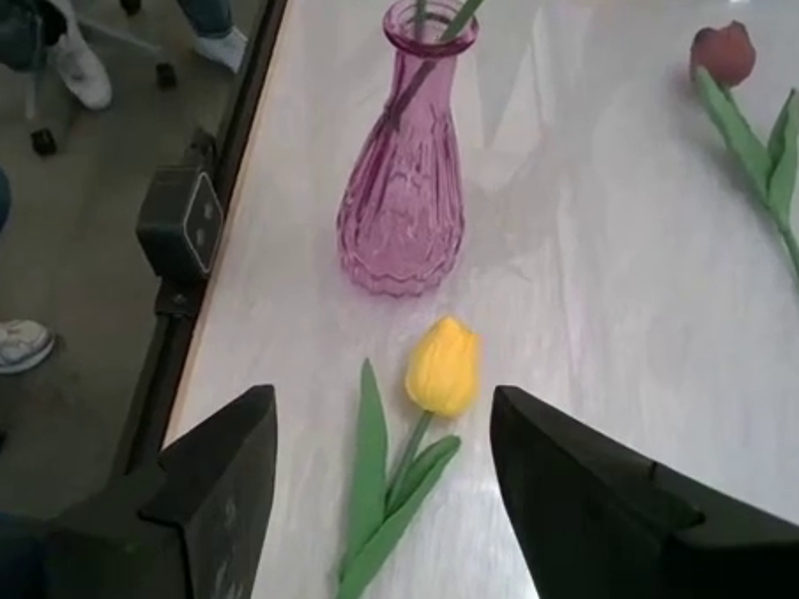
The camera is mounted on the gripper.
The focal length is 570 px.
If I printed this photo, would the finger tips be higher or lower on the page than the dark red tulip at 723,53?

In the photo, the finger tips appear lower than the dark red tulip at 723,53.

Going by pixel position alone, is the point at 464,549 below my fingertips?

Yes.

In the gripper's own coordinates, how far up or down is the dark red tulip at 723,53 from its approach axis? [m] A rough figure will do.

Move 0.09 meters up.

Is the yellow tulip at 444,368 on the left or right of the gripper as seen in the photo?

For the yellow tulip at 444,368, it's right.

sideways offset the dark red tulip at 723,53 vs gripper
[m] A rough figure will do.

Looks like 0.26 meters right.

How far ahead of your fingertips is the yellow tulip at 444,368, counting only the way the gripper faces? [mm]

152 millimeters or so.

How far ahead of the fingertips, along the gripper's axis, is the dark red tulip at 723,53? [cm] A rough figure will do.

33 centimeters from the fingertips.

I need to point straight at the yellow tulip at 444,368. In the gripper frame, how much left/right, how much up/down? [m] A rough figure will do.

The gripper should go 0.04 meters right and 0.06 meters down.

